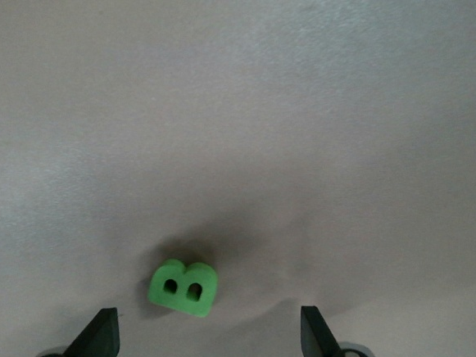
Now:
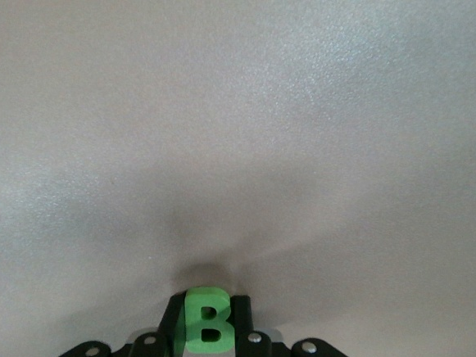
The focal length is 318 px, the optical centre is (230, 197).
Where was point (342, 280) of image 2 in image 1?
[367, 98]
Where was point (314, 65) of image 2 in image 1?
out of view
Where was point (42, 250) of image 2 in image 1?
[34, 106]
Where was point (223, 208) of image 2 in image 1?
[226, 26]
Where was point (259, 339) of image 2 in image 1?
on the gripper
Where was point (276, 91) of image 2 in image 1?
out of view
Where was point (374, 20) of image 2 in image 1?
out of view
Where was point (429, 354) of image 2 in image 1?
[471, 175]
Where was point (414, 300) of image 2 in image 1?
[449, 112]
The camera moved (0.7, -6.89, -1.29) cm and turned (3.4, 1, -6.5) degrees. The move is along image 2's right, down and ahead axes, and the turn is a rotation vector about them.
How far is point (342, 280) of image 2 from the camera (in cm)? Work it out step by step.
Same point in image 1: (367, 98)
Lens distortion: small
Corrected for the turn = (367, 98) rotated by (-3.4, -1, 6.5) degrees = (367, 134)
Shift in y = 134 − 280 = -146 px
Pixels from centre = 134 − 197 = -63 px
Depth = (focal length × move down − pixels from centre × move ahead) ÷ shift = (318 × (-6.89) − (-63) × (-1.29)) ÷ (-146) = (-2191.02 − 81.27) ÷ (-146) = -2272.29 ÷ (-146) = 15.6 cm
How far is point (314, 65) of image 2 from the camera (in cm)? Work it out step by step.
Same point in image 1: out of view, so can't triangulate
Depth ≈ 13.8 cm
